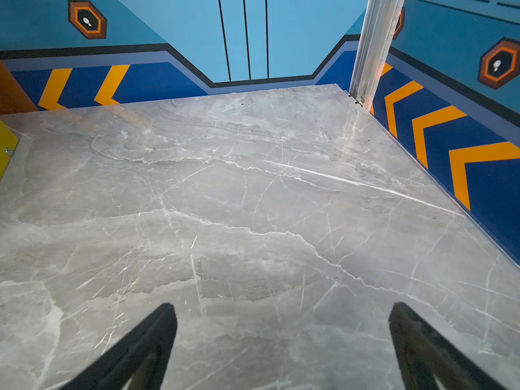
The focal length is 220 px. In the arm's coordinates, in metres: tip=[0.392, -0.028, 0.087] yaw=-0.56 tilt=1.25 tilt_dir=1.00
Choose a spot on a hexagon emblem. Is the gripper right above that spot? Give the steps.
Hexagon emblem: at (502, 60)
Spot straight below the gripper: (278, 353)
Error right in the picture ≈ 0.243 m
Error up in the picture ≈ 0.227 m
Picture right, in the arm's axes = (cos(yaw), sin(yaw)) = (cos(-0.56), sin(-0.56)) = (0.847, -0.531)
Picture up, in the arm's axes = (-sin(yaw), cos(yaw)) = (0.531, 0.847)
Move = error right × picture right + error up × picture up = 0.243 × (0.847, -0.531) + 0.227 × (0.531, 0.847) = (0.326, 0.063) m
Goal = tip + move = (0.392, -0.028) + (0.326, 0.063) = (0.718, 0.035) m
Distance to move = √(0.326² + 0.063²) = 0.332 m
Lined up (within 0.02 m)? 0.332 ≥ 0.02, so no
